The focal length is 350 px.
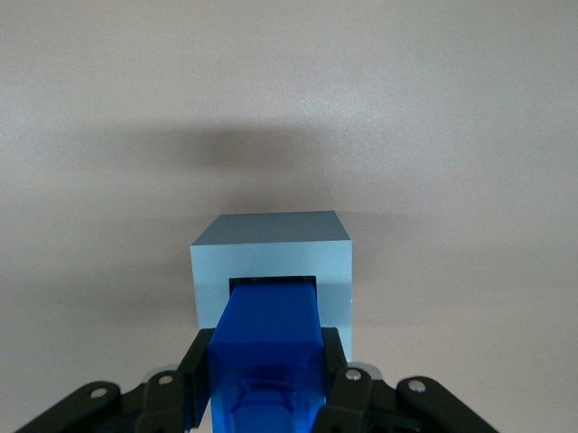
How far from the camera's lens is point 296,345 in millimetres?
137

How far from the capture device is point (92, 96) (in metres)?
0.250

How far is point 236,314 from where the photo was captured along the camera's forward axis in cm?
16.3

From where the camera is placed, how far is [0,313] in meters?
0.286

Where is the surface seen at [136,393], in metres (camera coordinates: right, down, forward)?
(-0.047, 0.053, 0.103)

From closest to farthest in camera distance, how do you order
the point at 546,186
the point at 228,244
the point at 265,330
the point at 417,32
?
the point at 265,330 → the point at 228,244 → the point at 417,32 → the point at 546,186

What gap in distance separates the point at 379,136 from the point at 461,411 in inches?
7.98

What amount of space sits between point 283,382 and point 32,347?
0.276 meters

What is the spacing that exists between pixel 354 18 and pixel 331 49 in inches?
0.99

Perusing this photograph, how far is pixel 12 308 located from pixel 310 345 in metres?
0.283

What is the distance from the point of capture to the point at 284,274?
7.78 inches

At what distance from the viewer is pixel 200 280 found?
199mm

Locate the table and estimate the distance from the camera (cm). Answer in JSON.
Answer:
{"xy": [452, 136], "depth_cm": 25.7}

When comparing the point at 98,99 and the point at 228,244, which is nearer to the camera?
the point at 228,244

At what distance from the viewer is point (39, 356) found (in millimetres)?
295

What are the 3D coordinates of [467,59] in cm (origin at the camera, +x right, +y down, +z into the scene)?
(12.4, -11.2, 24.6)

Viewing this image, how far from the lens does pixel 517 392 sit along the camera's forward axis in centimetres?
30.5

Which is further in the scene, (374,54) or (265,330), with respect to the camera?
(374,54)
